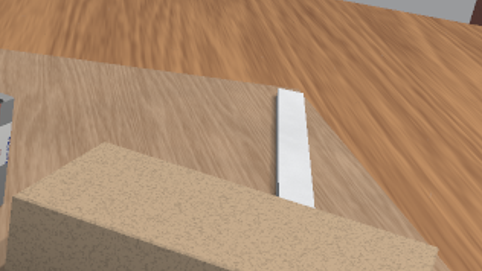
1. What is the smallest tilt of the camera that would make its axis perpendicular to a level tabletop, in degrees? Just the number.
71
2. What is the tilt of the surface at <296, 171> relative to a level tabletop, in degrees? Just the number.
0
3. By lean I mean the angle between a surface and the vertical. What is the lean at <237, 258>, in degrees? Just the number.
90
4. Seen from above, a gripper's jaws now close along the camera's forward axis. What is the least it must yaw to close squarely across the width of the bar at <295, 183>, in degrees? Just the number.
88
